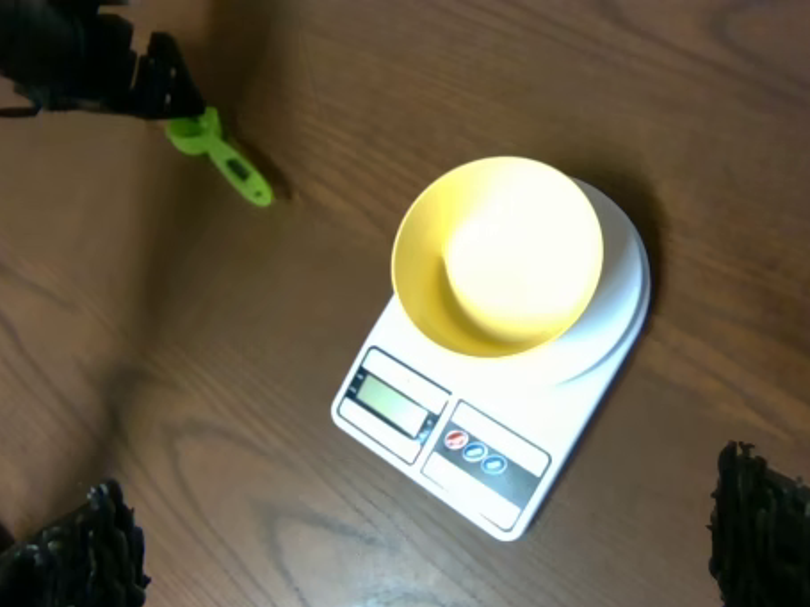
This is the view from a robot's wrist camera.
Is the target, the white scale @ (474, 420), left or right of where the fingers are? right
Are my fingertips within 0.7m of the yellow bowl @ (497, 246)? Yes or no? yes
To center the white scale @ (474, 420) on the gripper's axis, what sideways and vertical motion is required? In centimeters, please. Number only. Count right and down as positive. 4, 14
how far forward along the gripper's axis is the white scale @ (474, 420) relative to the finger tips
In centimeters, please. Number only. 23
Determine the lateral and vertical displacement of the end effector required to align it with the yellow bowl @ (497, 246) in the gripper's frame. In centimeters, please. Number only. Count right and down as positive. 5, 4
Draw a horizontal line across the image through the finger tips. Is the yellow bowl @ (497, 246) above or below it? above
